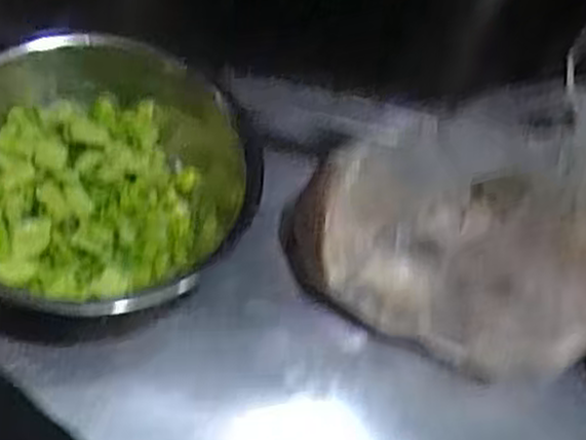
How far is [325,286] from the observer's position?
603 mm

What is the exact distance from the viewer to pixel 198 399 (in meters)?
0.559

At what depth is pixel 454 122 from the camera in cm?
60.0

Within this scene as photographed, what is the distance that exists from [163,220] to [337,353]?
16.9cm

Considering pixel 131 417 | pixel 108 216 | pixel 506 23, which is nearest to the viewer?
pixel 131 417

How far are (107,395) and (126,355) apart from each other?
0.108 feet

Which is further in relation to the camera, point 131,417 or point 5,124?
point 5,124

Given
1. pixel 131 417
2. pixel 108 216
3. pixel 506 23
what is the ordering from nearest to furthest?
pixel 131 417 → pixel 108 216 → pixel 506 23

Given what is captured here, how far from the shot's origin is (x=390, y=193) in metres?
0.613

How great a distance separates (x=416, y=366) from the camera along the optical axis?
2.001 feet

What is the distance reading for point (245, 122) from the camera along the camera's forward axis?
0.690m

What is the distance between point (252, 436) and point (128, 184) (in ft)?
0.702

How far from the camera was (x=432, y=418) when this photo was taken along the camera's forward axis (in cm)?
60.5

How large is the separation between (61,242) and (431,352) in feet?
0.899

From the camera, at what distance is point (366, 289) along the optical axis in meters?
0.607

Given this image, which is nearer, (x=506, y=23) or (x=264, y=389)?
(x=264, y=389)

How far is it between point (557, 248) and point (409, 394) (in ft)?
0.441

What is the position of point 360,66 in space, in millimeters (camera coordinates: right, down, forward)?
(64, -168, 970)

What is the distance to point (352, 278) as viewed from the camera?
60.6 cm

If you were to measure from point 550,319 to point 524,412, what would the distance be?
0.221 ft

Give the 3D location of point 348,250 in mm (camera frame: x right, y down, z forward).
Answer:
(34, 22, 611)

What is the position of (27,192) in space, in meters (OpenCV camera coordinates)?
(-0.197, -0.022, 0.584)
